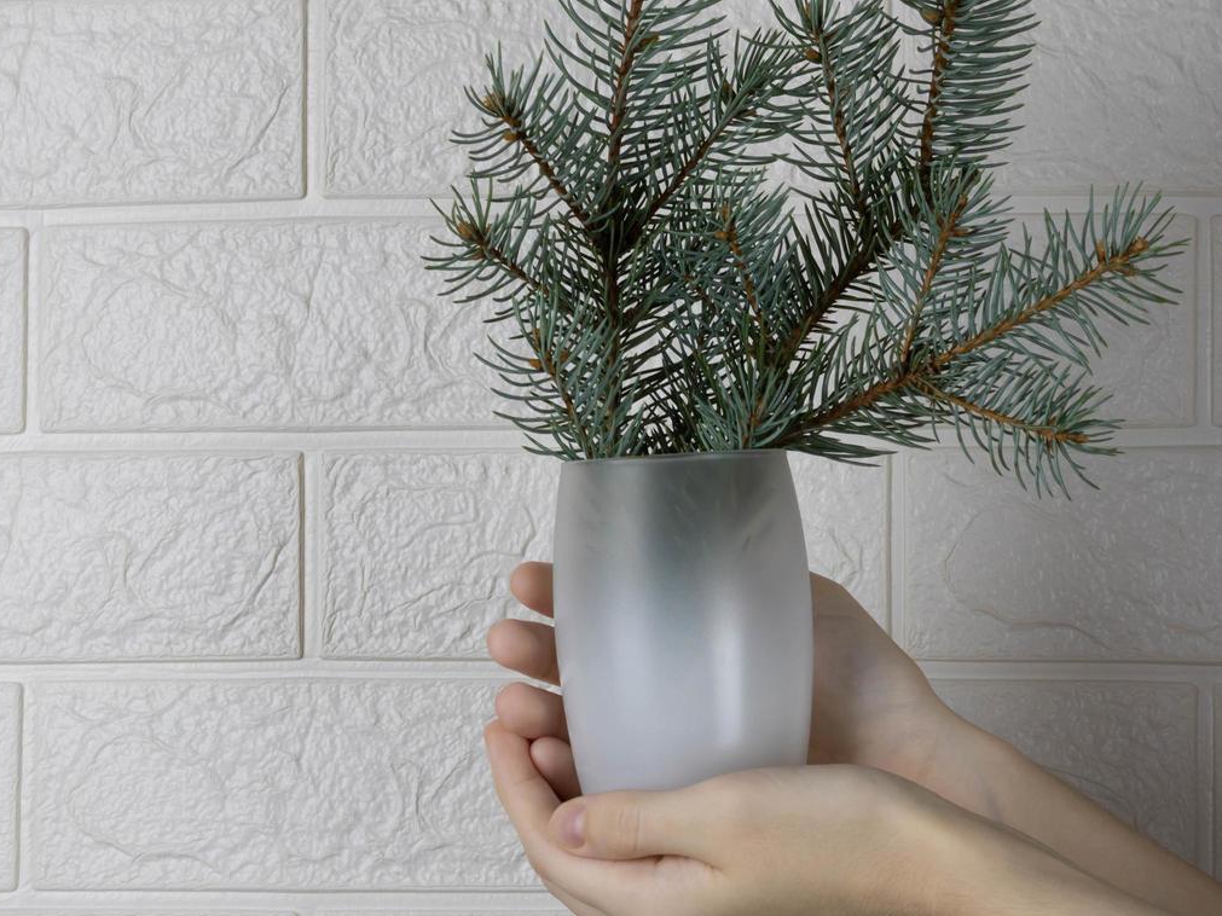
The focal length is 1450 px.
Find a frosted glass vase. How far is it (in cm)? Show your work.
Location: (683, 616)
Edges: (679, 457), (683, 783)
Apparent size = sqrt((683 - 679)**2 + (783 - 457)**2) = 326 px
True size ~ 11.3 cm
Distance from the camera = focal length * true size / apparent size = 1450 * 11.3 / 326 = 50.3 cm
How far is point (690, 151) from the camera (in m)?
0.513
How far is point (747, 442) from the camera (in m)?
0.503
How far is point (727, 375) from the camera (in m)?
0.514
